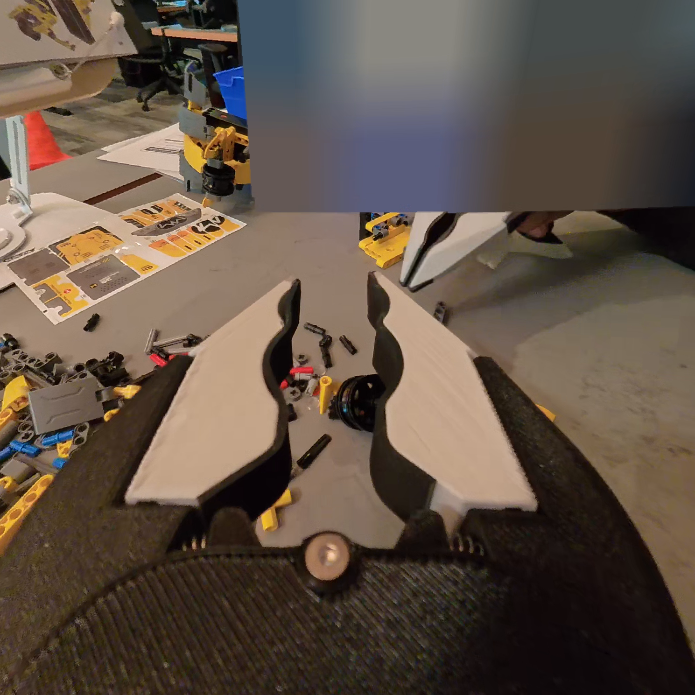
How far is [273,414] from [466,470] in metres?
0.04

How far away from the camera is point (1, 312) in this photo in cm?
28.6

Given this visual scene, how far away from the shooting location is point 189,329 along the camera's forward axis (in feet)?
0.90

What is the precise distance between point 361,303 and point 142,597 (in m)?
0.26

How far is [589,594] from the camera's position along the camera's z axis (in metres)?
0.06

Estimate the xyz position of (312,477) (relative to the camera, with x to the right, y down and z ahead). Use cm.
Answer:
(-1.9, 6.6, 20.1)

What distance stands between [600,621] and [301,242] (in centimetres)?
34.2

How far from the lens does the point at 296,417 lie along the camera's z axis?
223 millimetres

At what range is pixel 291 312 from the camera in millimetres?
117

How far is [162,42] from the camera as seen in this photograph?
9.596 feet

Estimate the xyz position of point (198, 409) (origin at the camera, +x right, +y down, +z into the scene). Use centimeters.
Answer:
(-3.2, 1.3, 8.0)

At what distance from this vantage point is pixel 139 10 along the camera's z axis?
107.14 inches

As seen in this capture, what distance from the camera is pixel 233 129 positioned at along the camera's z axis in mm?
376

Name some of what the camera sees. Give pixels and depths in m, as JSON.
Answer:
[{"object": "counter", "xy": [613, 379], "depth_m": 0.244}, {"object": "black wheel hub", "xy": [358, 401], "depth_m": 0.201}]

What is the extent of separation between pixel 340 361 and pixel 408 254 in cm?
8.3
